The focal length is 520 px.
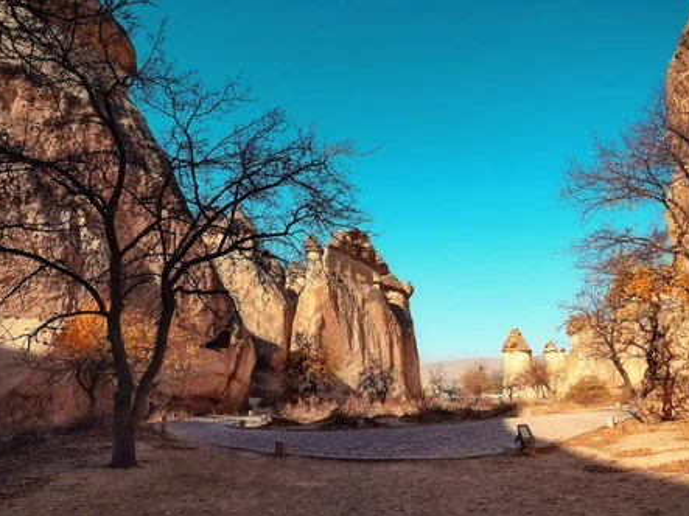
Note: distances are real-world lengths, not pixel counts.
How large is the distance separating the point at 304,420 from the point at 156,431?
25.5 feet

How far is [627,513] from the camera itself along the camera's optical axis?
18.3 ft

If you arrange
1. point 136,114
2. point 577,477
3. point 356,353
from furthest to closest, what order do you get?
1. point 356,353
2. point 136,114
3. point 577,477

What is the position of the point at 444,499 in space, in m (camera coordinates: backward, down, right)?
(-6.92, 3.29, 1.35)

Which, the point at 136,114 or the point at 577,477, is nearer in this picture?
the point at 577,477

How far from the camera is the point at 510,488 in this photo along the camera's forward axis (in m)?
7.42

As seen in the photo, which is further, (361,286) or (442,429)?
(361,286)

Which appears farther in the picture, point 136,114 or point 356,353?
point 356,353

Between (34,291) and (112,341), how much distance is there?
13308 mm

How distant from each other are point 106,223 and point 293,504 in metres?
5.29

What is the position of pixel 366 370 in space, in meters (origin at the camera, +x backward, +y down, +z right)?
(-35.40, 7.74, 1.52)

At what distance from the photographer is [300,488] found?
775cm

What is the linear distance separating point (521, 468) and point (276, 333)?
27.6m

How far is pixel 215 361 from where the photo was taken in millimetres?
26981

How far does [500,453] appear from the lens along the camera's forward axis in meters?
11.0

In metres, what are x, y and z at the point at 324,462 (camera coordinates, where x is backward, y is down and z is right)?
(-10.40, 4.13, -0.40)

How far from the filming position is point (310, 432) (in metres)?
16.8

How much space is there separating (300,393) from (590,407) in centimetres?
1646

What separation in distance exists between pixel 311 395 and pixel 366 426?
10776 millimetres

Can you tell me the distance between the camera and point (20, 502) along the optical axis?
240 inches

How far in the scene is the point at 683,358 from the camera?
45.3 ft

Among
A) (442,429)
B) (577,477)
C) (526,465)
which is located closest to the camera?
(577,477)

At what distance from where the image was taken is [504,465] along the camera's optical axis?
9.53 meters
